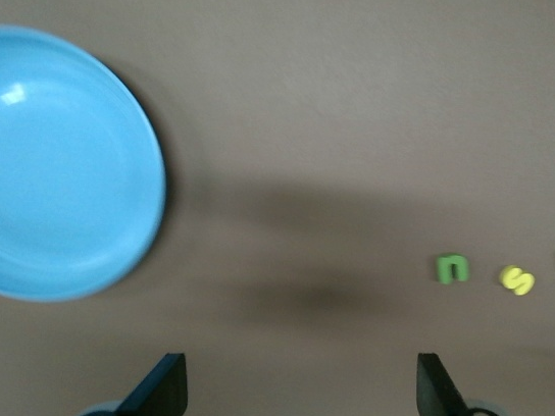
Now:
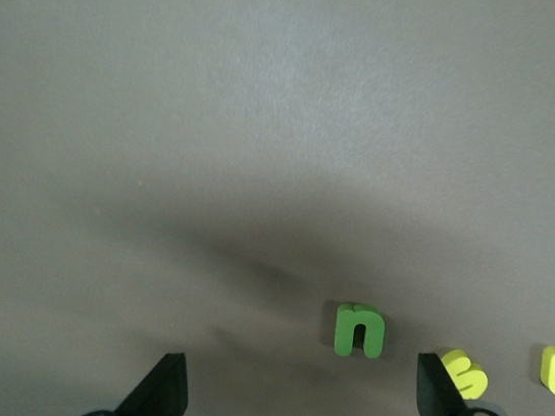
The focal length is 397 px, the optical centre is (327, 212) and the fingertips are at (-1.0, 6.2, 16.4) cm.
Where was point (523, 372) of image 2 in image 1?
[553, 268]
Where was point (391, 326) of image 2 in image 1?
[472, 261]
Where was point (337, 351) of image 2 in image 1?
[441, 281]
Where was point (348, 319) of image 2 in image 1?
[444, 263]
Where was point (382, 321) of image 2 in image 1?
[465, 259]
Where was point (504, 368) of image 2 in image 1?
[541, 269]
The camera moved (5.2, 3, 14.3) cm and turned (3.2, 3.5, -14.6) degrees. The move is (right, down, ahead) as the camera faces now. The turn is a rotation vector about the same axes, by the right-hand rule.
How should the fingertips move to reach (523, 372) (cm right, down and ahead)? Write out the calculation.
Same point in image 1: (553, 268)
Lens distortion: small
With the camera's turn undone = (553, 268) rotated by (-3.2, -3.5, 14.6) degrees = (501, 340)
Disparity in y = 340 − 372 = -32 px
Pixels from centre = 340 − 212 = 128 px
Depth = (focal length × move down − pixels from centre × move ahead) ÷ disparity = (397 × 3 − 128 × 14.3) ÷ (-32) = (1191 − 1830.4) ÷ (-32) = -639.4 ÷ (-32) = 20.0 cm
Right of the camera ≈ 10.0 cm
Down from the camera ≈ 8.2 cm
From the fingertips = (right, down, depth) − fingertips = (10.0, 8.2, 20.0) − (-1.0, 6.2, 16.4) = (11.0, 2.0, 3.6) cm
Would the fingertips close on that exact spot? no
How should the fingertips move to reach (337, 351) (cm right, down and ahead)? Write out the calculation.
Same point in image 1: (441, 281)
Lens distortion: small
With the camera's turn undone = (441, 281) rotated by (-3.2, -3.5, 14.6) degrees = (393, 326)
Disparity in x = 393 − 337 = 56 px
Pixels from centre = 393 − 327 = 66 px
Depth = (focal length × move right − pixels from centre × move ahead) ÷ disparity = (397 × 5.2 − 66 × 14.3) ÷ 56 = (2064.4 − 943.8) ÷ 56 = 1120.6 ÷ 56 = 20.0 cm
Right of the camera = (x − centre x) × depth ÷ focal length = (337 − 327) × 20.0 ÷ 397 = 0.5 cm
Down from the camera = (y − centre y) × depth ÷ focal length = (351 − 212) × 20.0 ÷ 397 = 7.0 cm
From the fingertips = (right, down, depth) − fingertips = (0.5, 7.0, 20.0) − (-1.0, 6.2, 16.4) = (1.5, 0.8, 3.6) cm
Would the fingertips close on that exact spot? no
